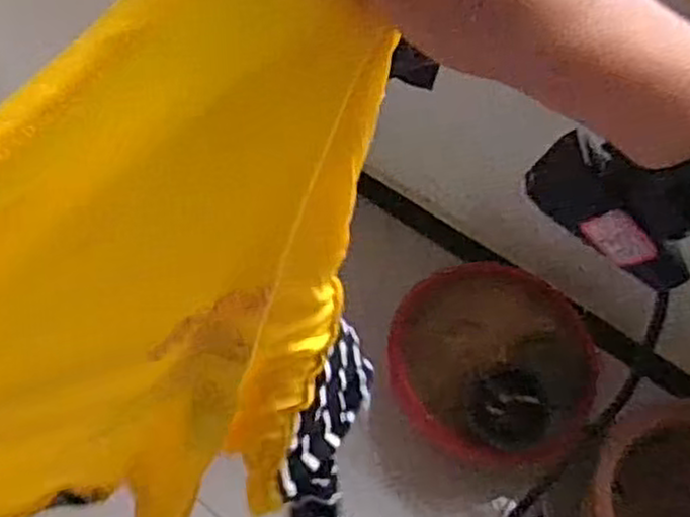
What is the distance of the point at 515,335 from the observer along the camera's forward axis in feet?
4.132

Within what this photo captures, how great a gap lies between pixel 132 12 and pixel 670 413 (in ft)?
3.635

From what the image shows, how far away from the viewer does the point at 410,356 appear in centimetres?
133.6

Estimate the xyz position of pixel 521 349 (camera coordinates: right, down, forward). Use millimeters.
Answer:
(288, 142, 1254)

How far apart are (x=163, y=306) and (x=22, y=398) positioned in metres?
0.073

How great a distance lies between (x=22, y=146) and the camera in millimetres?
223

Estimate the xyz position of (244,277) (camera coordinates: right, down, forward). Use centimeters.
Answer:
(-4.9, 0.7, 36.1)

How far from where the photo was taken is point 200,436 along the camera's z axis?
476 millimetres

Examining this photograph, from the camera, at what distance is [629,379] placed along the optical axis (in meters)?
1.194

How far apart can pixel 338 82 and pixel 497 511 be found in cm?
109.5

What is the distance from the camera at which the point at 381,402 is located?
4.480ft

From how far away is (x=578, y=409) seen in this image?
1.184m

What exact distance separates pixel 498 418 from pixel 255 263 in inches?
37.20

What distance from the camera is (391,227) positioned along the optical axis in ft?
5.054

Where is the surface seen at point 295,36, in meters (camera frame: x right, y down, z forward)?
(-0.018, -0.081, 0.259)

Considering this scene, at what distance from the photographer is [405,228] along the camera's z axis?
5.045 ft

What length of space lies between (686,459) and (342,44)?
1027mm
